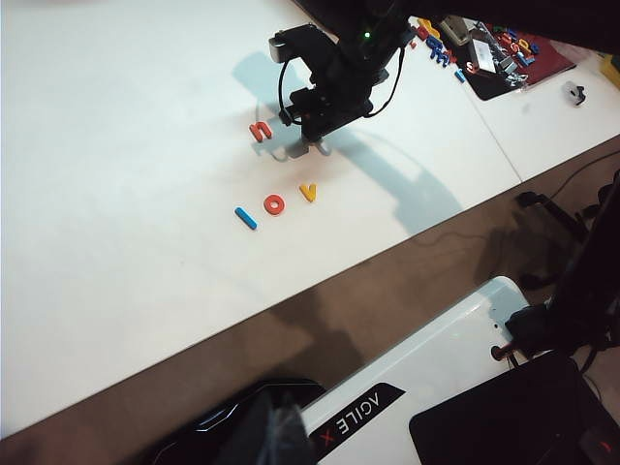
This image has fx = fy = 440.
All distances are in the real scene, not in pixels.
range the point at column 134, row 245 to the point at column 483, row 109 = 626 mm
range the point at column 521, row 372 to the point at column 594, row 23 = 442 mm
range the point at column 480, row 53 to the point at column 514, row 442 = 657 mm
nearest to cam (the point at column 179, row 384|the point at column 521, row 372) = The point at column 521, row 372
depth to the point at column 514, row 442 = 548 mm
